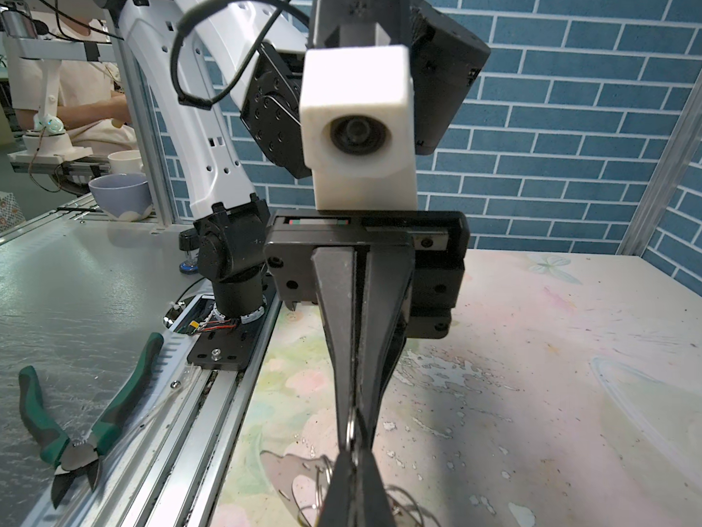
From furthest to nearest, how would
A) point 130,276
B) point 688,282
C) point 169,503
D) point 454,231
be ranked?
1. point 688,282
2. point 130,276
3. point 169,503
4. point 454,231

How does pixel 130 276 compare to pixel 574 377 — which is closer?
pixel 574 377

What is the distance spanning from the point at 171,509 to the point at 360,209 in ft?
0.893

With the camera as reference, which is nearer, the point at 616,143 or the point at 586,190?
the point at 616,143

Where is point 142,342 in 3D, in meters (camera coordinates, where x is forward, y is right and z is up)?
(0.408, -0.262, -0.094)

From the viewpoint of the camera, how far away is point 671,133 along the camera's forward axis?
0.640 metres

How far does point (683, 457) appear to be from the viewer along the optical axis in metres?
0.307

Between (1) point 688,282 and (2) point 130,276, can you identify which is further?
(1) point 688,282

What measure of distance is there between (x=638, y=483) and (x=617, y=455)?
0.026 metres

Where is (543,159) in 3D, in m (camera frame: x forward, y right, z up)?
(0.666, 0.385, 0.193)

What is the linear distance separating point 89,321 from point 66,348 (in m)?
0.050

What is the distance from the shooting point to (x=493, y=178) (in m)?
0.684

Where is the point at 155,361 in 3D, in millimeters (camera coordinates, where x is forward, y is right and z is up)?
(373, -226, -107)

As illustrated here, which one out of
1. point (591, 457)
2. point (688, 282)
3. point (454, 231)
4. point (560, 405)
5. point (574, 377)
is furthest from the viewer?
point (688, 282)

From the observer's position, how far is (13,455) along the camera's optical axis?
281mm

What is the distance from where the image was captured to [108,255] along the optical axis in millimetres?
589

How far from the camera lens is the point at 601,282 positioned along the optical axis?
59.0 cm

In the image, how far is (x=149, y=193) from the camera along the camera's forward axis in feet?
2.375

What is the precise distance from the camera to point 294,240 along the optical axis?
14.9cm

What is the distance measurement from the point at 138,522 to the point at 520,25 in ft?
2.597

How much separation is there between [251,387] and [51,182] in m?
1.177

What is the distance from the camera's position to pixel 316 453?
0.296 metres

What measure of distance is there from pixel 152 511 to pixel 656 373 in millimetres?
567
